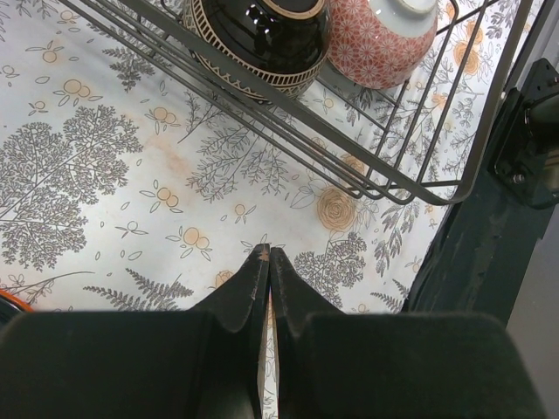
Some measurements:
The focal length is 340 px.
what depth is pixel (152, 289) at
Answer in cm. 24.0 cm
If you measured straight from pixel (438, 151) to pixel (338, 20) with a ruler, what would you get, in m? 0.176 m
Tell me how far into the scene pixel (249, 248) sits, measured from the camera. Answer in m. 0.270 m
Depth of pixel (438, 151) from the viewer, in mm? 360 mm
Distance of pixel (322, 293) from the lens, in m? 0.290 m
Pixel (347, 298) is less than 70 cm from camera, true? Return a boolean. true
